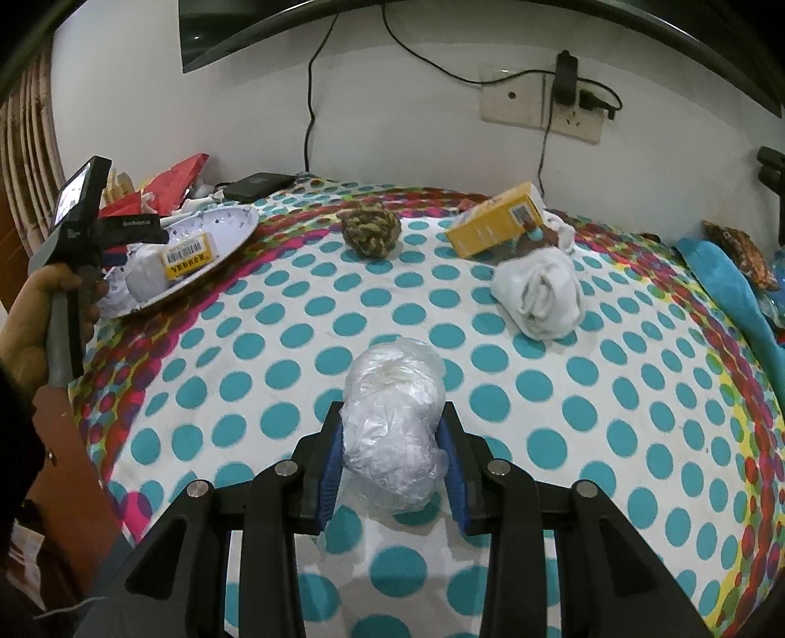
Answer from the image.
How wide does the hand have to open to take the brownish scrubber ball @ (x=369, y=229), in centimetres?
5.3

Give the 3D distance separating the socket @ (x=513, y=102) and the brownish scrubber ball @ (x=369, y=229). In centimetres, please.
28.6

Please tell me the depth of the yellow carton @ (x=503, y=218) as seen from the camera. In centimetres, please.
22.2

